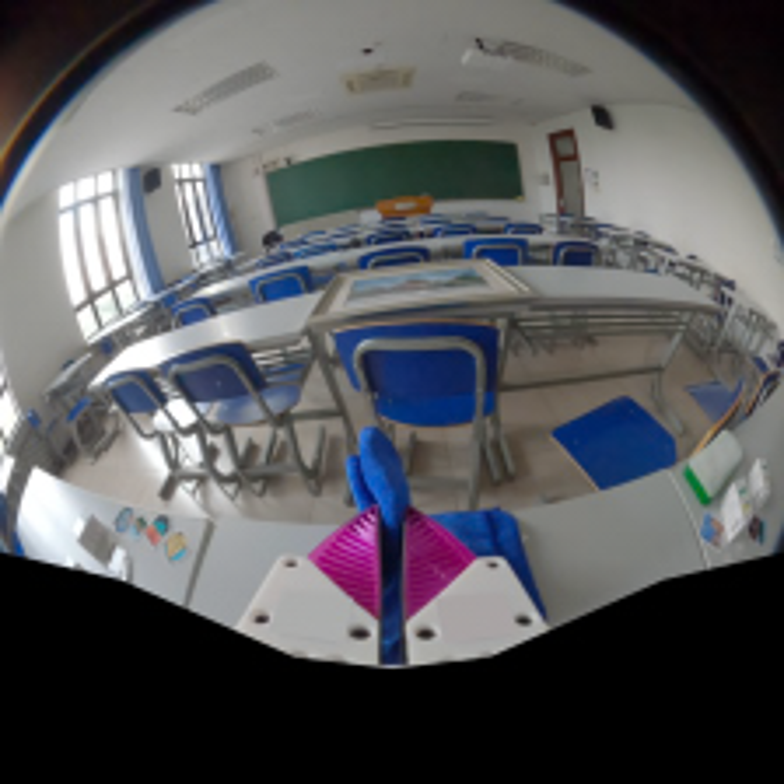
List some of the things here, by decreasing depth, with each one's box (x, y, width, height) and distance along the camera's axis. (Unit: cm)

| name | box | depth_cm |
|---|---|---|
| green chalkboard | [266, 140, 256, 88] | 523.3 |
| blue curtain | [203, 164, 35, 92] | 459.8 |
| blue chair | [364, 228, 49, 17] | 225.1 |
| blue chair | [248, 266, 67, 38] | 165.0 |
| blue chair | [172, 298, 45, 31] | 158.1 |
| blue chair | [462, 238, 66, 28] | 153.3 |
| blue chair | [357, 245, 73, 25] | 149.9 |
| blue chair | [553, 242, 49, 24] | 149.0 |
| blue chair | [105, 371, 115, 129] | 118.7 |
| framed picture | [308, 259, 224, 70] | 89.9 |
| blue chair | [161, 343, 165, 151] | 86.0 |
| blue chair | [332, 322, 182, 186] | 72.9 |
| blue chair | [553, 396, 123, 94] | 71.4 |
| round colorful sticker | [164, 532, 22, 32] | 29.3 |

